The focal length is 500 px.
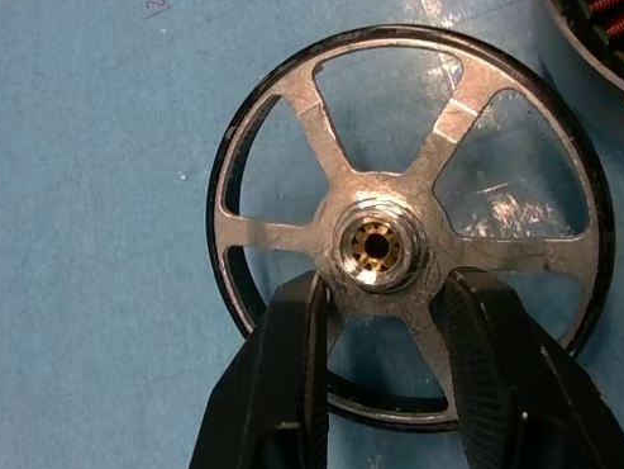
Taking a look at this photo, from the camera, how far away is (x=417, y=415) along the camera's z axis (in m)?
0.11

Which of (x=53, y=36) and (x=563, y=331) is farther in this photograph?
(x=53, y=36)

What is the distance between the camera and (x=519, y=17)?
0.12 m

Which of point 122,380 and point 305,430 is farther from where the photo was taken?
point 122,380

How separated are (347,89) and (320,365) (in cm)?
8.6

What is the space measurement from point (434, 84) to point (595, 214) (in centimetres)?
5.7

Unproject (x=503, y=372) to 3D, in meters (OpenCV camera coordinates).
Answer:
(0.025, 0.018, 0.066)

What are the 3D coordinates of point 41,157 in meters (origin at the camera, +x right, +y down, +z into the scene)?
(-0.092, -0.026, 0.173)

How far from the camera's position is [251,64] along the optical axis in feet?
0.49

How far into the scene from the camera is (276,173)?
0.14 meters

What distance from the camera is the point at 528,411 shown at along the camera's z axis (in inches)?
2.37

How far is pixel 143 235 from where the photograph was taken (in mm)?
153

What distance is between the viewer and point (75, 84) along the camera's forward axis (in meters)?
0.17

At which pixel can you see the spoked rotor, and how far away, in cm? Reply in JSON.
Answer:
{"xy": [410, 226], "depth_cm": 9.4}

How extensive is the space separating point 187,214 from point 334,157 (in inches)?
2.58

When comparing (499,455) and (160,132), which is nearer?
(499,455)

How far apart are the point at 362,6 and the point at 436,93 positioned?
3.4 cm

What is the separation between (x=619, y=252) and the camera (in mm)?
106
